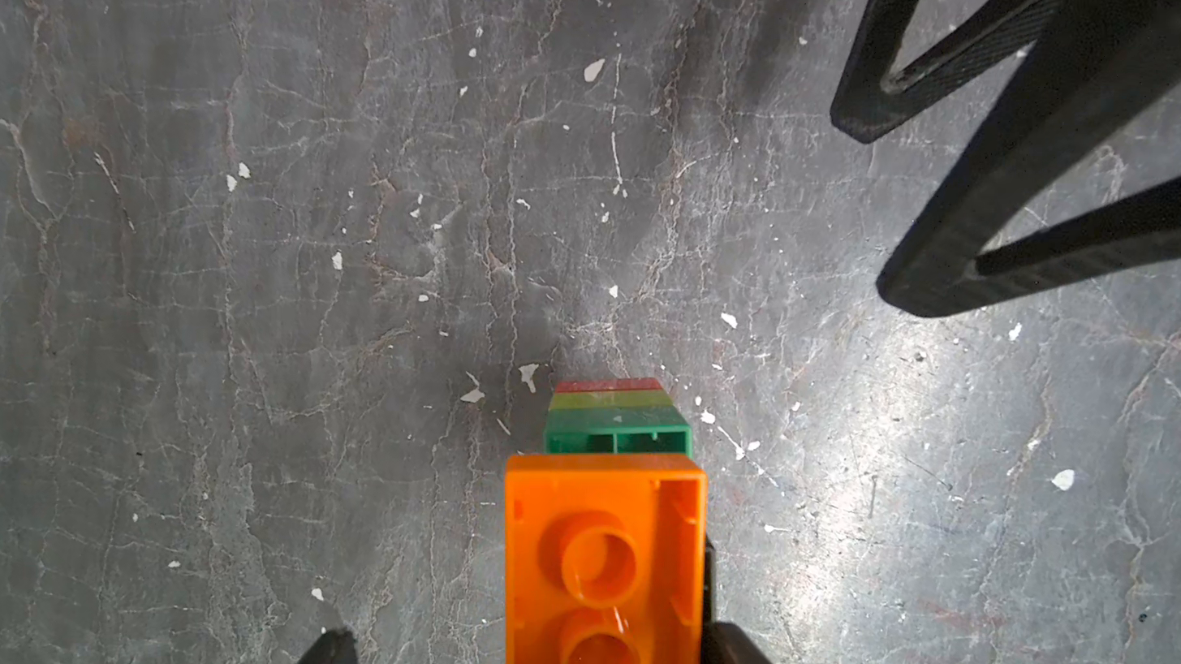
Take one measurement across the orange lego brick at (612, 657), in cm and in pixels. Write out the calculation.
Real size ≈ 3.1 cm
Opposite edges: (506, 658), (698, 657)
Size in pixels = √((698 - 506)² + (658 - 657)²) = 192 px
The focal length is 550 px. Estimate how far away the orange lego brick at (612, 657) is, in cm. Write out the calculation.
Distance = focal length · real size / size in pixels = 550 · 3.1 / 192 = 8.9 cm
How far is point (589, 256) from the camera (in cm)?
21.3
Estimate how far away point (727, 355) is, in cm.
21.1
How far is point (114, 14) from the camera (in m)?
0.223
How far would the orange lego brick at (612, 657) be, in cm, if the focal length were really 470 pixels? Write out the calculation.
Distance = focal length · real size / size in pixels = 470 · 3.1 / 192 = 7.6 cm
